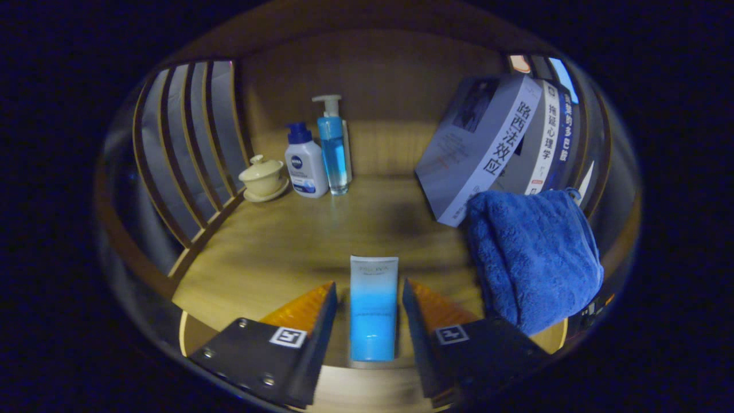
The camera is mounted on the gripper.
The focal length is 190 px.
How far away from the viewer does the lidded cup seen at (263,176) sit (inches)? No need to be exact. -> 10 inches.
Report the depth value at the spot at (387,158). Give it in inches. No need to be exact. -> 13 inches.
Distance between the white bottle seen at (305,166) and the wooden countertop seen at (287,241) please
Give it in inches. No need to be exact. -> 5 inches.
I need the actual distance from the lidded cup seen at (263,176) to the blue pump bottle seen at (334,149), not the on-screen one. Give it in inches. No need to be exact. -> 5 inches.
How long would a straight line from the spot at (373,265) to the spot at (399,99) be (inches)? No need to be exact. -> 12 inches.
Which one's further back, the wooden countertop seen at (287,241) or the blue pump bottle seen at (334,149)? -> The blue pump bottle.
